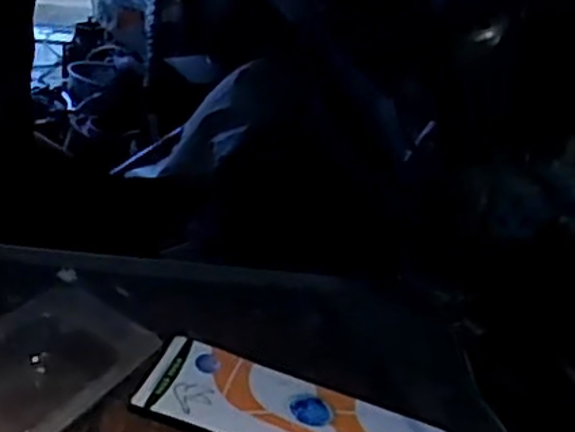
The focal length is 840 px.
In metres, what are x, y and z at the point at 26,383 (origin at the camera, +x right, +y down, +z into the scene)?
(-0.163, 0.105, 0.506)

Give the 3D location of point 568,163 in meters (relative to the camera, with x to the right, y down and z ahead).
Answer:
(0.199, -0.037, 0.645)

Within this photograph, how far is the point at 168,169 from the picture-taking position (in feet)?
6.079

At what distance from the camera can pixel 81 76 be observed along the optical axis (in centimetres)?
281.1

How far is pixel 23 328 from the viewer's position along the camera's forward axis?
515 mm

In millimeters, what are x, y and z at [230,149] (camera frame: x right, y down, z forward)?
(-121, -137, 1747)

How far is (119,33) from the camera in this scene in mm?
2871

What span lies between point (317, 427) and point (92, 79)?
241.2cm

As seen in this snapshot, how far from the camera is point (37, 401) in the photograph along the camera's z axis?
0.501 metres

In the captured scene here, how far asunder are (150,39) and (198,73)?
0.778 feet

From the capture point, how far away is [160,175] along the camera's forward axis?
6.029 ft

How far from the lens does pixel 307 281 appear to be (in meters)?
0.694

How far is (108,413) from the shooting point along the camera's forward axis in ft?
1.661

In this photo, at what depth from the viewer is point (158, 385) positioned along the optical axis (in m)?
0.538
